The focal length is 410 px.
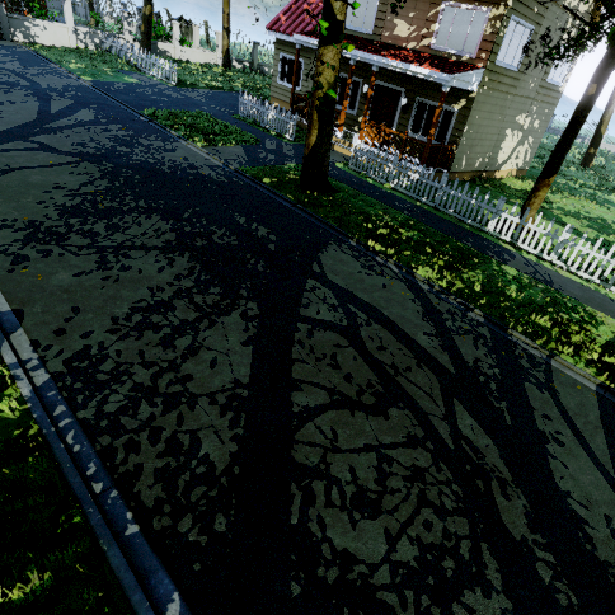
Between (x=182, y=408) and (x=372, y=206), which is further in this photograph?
(x=372, y=206)

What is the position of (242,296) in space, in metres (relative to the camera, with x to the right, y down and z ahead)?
(-1.07, -0.15, 7.00)

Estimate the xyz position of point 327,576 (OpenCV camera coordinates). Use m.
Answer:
(0.17, 2.35, 3.37)

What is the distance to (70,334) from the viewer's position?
18.3ft

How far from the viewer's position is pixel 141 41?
2905 centimetres

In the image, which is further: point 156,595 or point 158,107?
point 158,107

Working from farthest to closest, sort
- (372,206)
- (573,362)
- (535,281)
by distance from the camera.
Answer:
(372,206), (535,281), (573,362)

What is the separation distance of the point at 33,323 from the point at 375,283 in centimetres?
561

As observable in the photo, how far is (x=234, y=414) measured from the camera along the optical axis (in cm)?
479

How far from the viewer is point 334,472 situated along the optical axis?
429cm

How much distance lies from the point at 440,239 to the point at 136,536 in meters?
9.72

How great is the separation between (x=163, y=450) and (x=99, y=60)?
27.2 m

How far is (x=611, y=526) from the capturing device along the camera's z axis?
13.5 ft

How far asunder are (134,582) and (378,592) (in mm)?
1992

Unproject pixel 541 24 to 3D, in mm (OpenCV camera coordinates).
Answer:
(8800, -10491, 15321)

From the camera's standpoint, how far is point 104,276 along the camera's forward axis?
22.5 feet

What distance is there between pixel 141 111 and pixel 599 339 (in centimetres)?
1774

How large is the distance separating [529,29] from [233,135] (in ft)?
37.9

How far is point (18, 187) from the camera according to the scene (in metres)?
9.19

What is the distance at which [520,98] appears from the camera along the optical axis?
17.0 m

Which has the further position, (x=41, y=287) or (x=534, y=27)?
(x=534, y=27)

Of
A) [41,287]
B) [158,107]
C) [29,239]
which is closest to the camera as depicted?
[41,287]

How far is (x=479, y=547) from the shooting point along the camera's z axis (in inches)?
147
